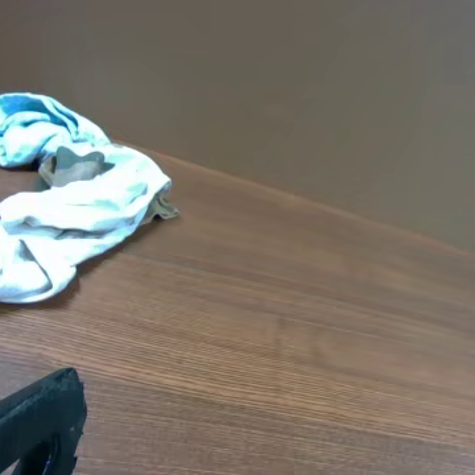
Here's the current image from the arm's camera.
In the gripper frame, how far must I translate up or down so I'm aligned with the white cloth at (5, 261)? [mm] 73 mm down
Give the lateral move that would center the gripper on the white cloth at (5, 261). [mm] 203 mm to the left
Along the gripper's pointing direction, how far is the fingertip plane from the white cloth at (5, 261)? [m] About 0.189 m
